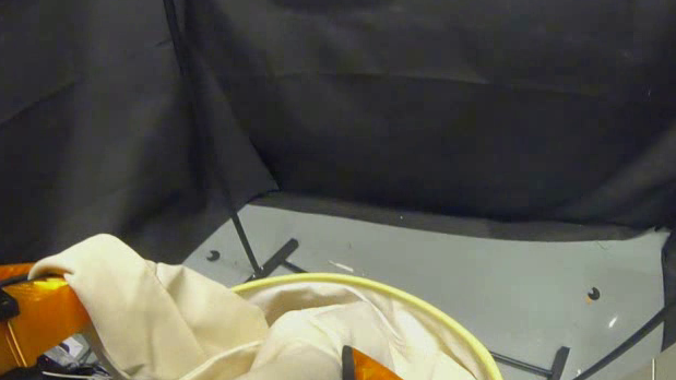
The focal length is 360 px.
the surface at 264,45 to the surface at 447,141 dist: 55cm.
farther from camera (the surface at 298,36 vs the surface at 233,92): The surface at 233,92.
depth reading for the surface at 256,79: 90cm.
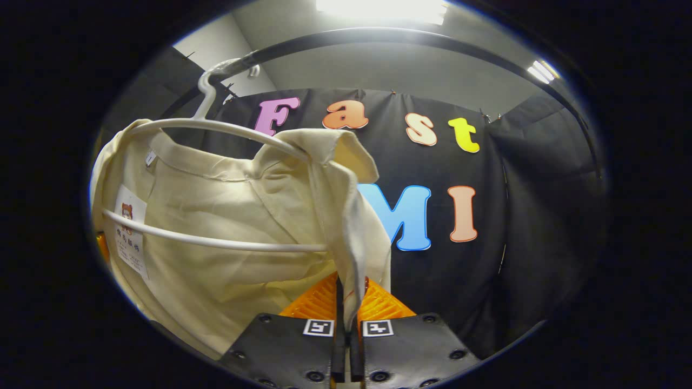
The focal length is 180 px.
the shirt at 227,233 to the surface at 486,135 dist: 126cm.
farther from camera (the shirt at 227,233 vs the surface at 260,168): The surface at 260,168.
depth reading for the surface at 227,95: 82cm.
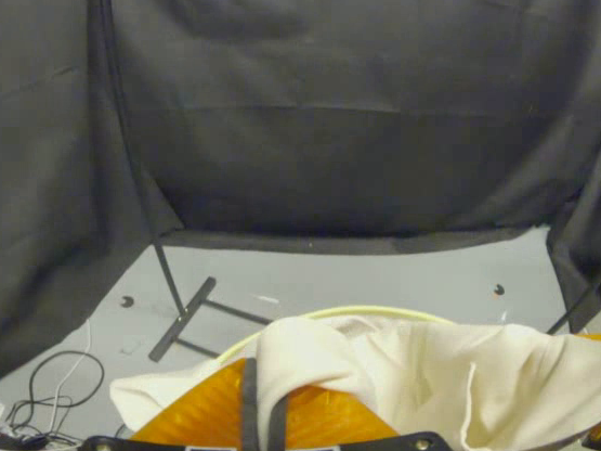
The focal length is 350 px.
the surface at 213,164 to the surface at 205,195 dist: 14cm.
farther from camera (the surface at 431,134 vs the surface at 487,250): The surface at 487,250.
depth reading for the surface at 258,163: 89cm.
